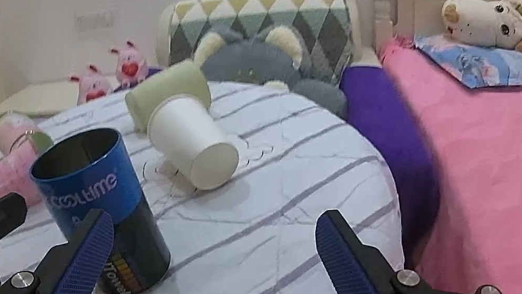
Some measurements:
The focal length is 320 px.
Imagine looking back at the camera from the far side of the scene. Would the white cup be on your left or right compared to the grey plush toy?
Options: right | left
right
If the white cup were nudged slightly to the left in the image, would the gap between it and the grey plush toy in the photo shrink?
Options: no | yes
no
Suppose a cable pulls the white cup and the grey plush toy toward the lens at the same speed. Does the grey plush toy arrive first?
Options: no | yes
no
